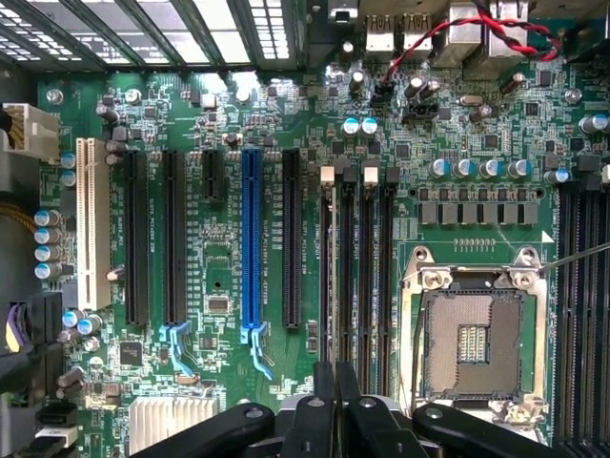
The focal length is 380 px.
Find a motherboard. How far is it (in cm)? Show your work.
Position in the image: (257, 226)
Edges: (39, 265), (557, 248)
Apparent span = sqrt((557 - 39)^2 + (265 - 248)^2) = 518 px
True span: about 27.0 cm
Distance = focal length * true span / apparent span = 380 * 27.0 / 518 = 19.8 cm
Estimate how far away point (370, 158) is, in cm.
19.5
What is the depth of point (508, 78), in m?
0.19
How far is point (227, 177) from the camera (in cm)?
19.8
